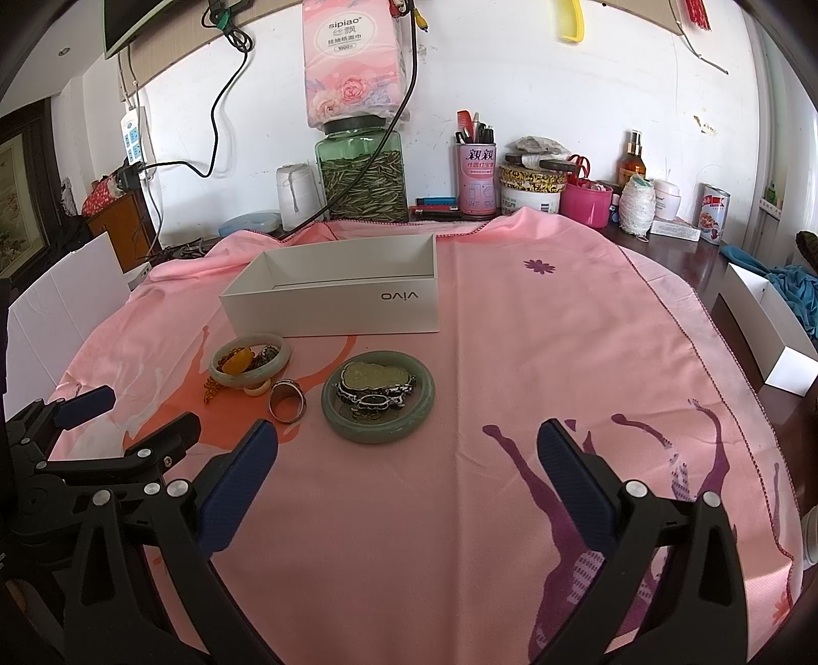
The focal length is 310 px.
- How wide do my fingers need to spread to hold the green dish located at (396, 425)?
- 2.7 in
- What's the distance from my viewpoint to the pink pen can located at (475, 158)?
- 16.0 in
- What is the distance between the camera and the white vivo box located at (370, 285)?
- 8.7 in
